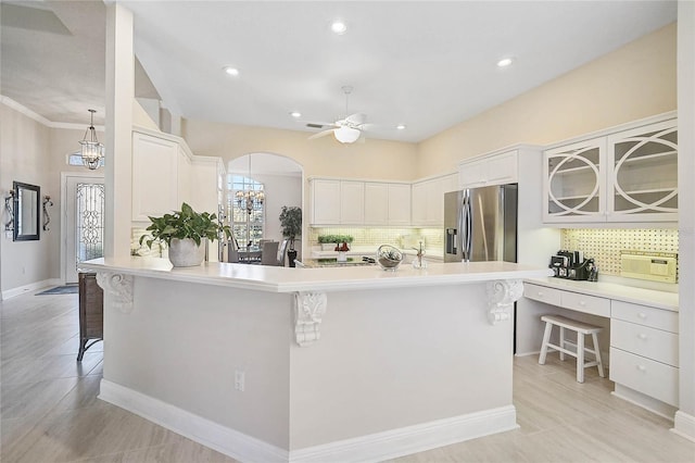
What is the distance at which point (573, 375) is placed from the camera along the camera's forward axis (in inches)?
128

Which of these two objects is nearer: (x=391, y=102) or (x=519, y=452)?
(x=519, y=452)

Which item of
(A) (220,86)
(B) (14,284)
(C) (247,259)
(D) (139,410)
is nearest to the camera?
(D) (139,410)

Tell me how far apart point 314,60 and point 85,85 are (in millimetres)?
3634

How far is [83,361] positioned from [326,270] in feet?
9.98

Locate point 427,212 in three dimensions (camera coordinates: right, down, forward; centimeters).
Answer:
(140, -33, 605)

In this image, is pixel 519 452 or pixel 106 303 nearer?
pixel 519 452

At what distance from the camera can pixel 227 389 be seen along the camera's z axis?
6.86ft

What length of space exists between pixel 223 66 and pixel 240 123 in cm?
209

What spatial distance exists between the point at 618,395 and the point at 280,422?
9.03 ft

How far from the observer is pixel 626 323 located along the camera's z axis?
8.97 ft

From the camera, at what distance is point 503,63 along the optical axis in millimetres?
3684

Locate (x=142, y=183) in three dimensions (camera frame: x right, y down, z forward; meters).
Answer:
(-1.77, -0.42, 2.99)

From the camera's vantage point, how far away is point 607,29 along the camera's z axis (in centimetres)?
307

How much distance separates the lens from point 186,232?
2.22 m

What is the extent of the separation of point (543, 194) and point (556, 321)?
1368 millimetres

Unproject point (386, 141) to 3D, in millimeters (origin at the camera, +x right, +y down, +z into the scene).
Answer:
(769, -1787, 6883)

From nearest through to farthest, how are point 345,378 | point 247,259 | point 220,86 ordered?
point 345,378
point 220,86
point 247,259

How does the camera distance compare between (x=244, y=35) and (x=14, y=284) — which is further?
(x=14, y=284)

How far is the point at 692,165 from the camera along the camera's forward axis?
2273mm

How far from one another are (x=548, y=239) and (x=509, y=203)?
65 centimetres

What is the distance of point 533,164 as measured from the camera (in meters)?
3.83

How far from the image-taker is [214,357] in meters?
2.14
